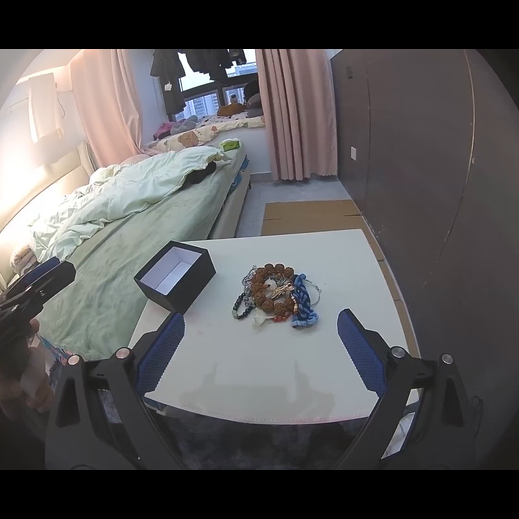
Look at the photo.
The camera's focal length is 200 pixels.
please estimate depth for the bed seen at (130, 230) about 0.609 metres
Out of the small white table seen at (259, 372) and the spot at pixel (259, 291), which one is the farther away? the spot at pixel (259, 291)
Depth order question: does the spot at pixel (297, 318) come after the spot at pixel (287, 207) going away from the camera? no
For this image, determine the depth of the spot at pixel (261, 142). about 1.609 metres
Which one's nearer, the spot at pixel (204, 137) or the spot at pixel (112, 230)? the spot at pixel (112, 230)
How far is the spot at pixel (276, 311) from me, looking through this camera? about 0.285 metres
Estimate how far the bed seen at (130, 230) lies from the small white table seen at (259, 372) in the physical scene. about 0.652 metres
